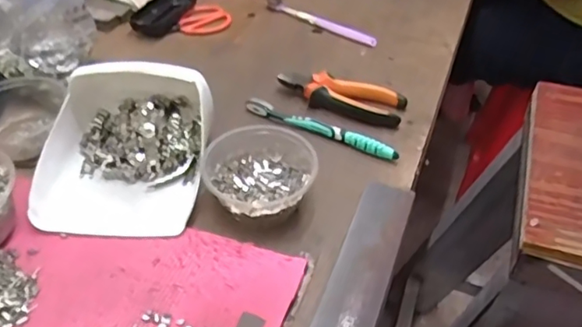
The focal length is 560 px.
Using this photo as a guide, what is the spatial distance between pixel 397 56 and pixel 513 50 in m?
0.537

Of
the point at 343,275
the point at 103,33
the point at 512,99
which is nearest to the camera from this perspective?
the point at 343,275

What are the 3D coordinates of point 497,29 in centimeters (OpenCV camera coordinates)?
(42.8, -27.7, 116.7)

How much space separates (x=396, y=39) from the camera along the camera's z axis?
30.63 inches

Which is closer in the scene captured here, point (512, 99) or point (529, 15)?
point (529, 15)

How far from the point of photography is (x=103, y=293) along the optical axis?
1.535 feet

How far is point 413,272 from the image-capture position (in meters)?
1.135

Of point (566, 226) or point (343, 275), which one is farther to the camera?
point (566, 226)

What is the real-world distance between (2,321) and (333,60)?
0.489m

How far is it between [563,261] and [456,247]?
1.628ft

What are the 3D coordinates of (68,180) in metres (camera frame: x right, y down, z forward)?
(-0.220, 0.017, 0.559)

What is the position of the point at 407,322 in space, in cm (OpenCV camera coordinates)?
(23.9, 32.8, 115.7)

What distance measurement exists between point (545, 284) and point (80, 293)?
0.463m

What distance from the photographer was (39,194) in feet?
1.698

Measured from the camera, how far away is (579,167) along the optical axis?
25.36 inches

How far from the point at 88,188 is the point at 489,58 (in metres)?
0.921

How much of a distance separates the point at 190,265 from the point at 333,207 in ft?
0.489

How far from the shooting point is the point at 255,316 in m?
0.452

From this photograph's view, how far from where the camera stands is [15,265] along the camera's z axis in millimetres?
484

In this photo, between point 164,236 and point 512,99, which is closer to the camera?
point 164,236

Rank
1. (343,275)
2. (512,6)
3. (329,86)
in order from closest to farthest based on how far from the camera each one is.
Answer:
1. (343,275)
2. (329,86)
3. (512,6)

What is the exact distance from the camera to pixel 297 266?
48.9 cm

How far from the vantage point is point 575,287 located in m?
0.585
